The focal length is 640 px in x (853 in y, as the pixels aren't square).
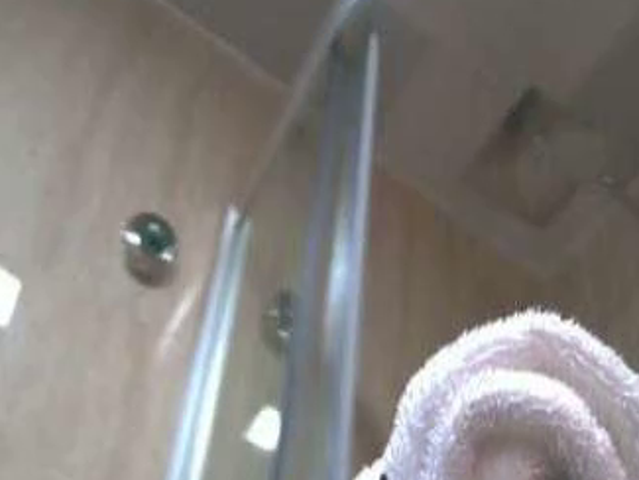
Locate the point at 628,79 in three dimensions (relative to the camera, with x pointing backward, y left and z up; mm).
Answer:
(-1315, -669, 263)

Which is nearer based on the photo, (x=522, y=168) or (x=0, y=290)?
(x=0, y=290)

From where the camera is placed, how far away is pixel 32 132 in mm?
1188

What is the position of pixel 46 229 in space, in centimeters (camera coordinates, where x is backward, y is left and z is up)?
(-110.9, 43.9, 1.1)

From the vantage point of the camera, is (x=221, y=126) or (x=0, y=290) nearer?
(x=0, y=290)

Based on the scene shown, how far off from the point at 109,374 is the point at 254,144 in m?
0.541

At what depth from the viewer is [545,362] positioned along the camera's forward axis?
17.1 cm

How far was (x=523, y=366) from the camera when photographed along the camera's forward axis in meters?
0.172

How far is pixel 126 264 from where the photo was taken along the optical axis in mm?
1146

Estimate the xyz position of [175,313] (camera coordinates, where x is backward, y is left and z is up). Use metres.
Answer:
(-1.143, 0.243, -0.097)

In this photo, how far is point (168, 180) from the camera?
4.199ft

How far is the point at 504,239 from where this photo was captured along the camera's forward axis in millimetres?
1619

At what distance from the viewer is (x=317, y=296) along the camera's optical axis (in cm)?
68.5

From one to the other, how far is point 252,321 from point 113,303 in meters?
0.227

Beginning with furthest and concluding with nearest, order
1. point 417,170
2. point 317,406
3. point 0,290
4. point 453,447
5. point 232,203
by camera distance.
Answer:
1. point 417,170
2. point 232,203
3. point 0,290
4. point 317,406
5. point 453,447

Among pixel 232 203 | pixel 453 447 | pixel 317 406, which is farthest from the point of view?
pixel 232 203

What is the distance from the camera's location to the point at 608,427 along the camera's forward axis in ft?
0.546

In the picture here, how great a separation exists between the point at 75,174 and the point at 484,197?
907mm

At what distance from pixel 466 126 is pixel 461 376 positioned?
1.332m

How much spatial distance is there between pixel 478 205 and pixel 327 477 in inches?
43.79

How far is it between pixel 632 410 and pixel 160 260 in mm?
1058

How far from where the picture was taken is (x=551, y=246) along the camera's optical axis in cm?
159.9

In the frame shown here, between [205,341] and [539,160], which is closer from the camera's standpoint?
[205,341]
